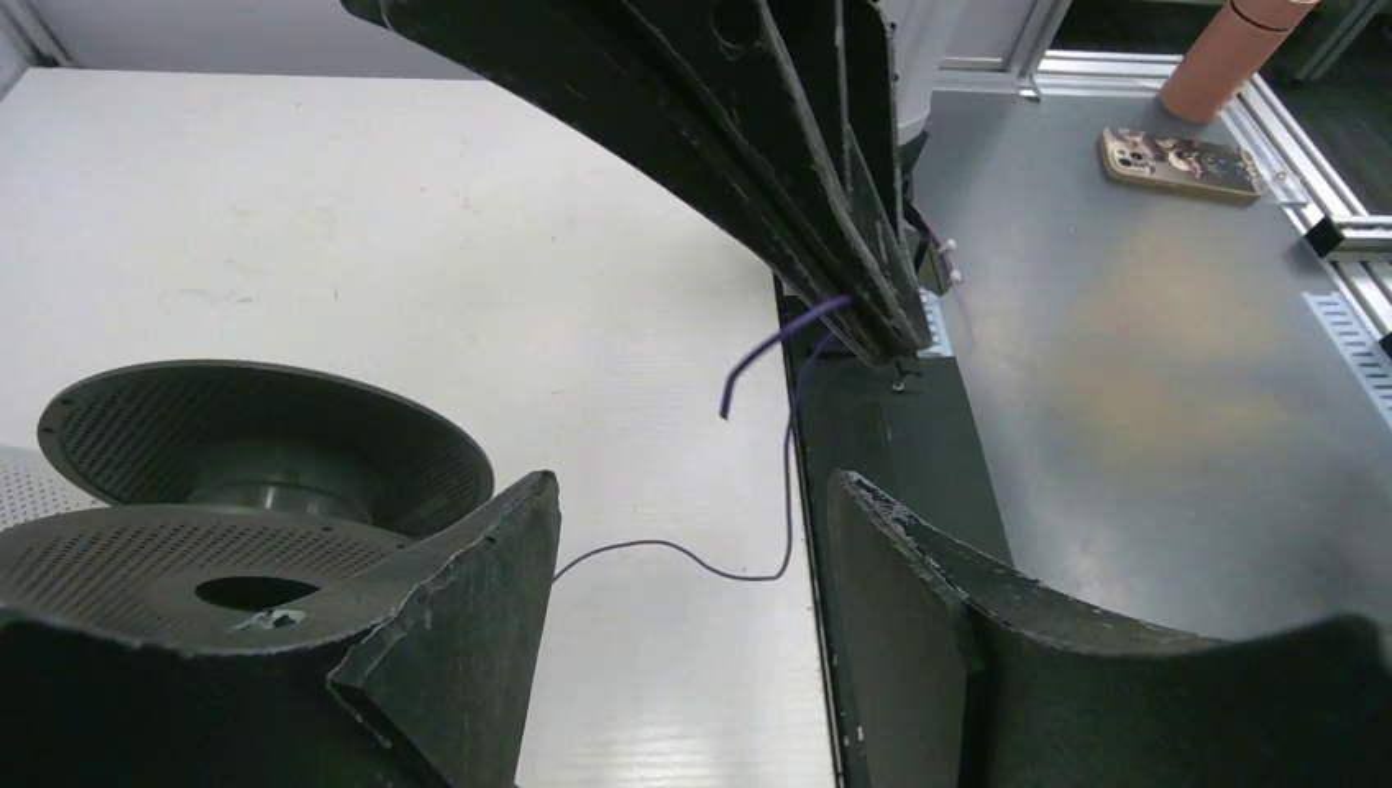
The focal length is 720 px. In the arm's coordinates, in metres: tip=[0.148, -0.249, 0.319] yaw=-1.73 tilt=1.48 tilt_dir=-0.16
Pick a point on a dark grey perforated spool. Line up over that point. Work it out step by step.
Dark grey perforated spool: pixel (137, 427)
Where the gripper would land: (668, 742)
Offset right in the picture ≈ -0.238 m
Offset up in the picture ≈ 0.094 m
Picture right, in the arm's axes = (cos(yaw), sin(yaw)) = (cos(-1.73), sin(-1.73)) = (-0.159, -0.987)
Picture up, in the arm's axes = (-sin(yaw), cos(yaw)) = (0.987, -0.159)
Move = offset right × picture right + offset up × picture up = -0.238 × (-0.159, -0.987) + 0.094 × (0.987, -0.159) = (0.131, 0.220) m
Target = tip + move = (0.148, -0.249) + (0.131, 0.220) = (0.279, -0.029) m
Length of the move = √(0.131² + 0.220²) = 0.256 m
Lined up before moving (within 0.02 m)? 0.256 ≥ 0.02, so no
